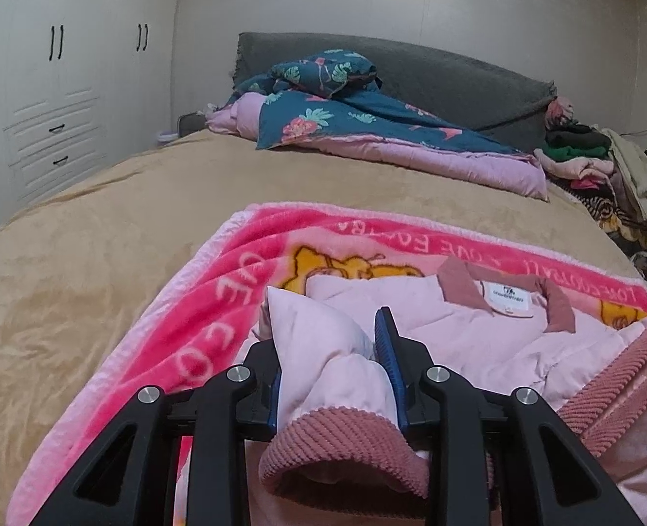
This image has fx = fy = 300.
What's the distance to point <168, 300> from the camera position?
A. 32.1 in
B. 13.6 in
C. 20.9 in
B
Point <203, 475> is how far from the camera?
A. 4.6 in
B. 1.8 in
C. 2.9 in
D. 7.3 in
B
I'd like to know which is nearer the camera: point <526, 285> or point <506, 124>.
A. point <526, 285>
B. point <506, 124>
A
Point <222, 364> is less than 20 in from camera, true?
A. No
B. Yes
B
Point <203, 475> to point <273, 170>, how far?
A. 35.8 in
B. 69.2 in
A
Estimate the distance from the camera to point <154, 325>.
A. 4.6 in
B. 7.5 in
C. 12.2 in
D. 19.7 in
C
Depth reading at point <273, 170>?
A. 34.8 in
B. 16.5 in
A
Give the 3D distance separating point <168, 300> and point <154, 325>.
A. 1.8 in
B. 1.3 in
A
